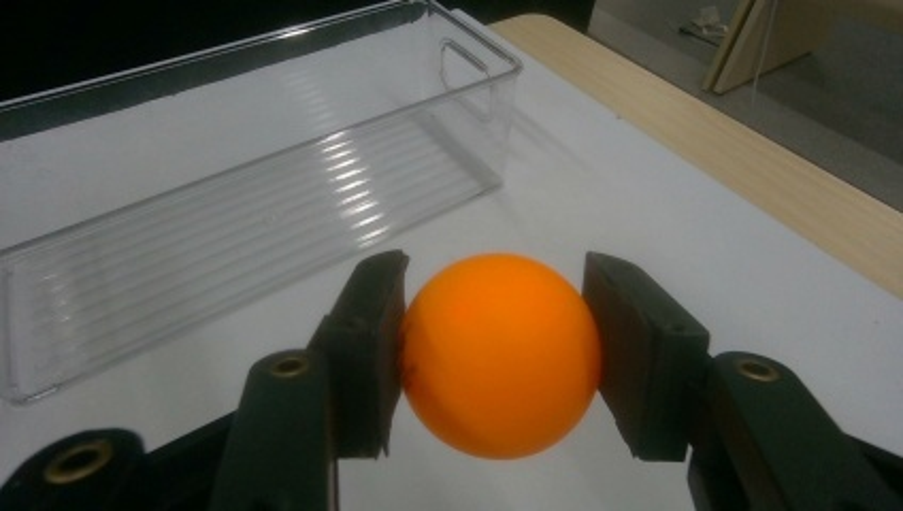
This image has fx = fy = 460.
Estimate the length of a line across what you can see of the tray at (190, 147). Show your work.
Real size ≈ 12.1 cm
Edges: (183, 57), (286, 285)
Size in pixels = √((286 − 183)² + (285 − 57)²) = 250 px
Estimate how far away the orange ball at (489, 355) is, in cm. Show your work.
Real size ≈ 3.3 cm
Edges: (403, 350), (599, 363)
Size in pixels = √((599 − 403)² + (363 − 350)²) = 196 px
Distance = focal length × real size ÷ size in pixels = 460 × 3.3 ÷ 196 = 7.7 cm
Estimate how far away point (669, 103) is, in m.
0.362
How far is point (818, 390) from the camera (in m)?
0.196
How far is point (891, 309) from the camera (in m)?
0.221
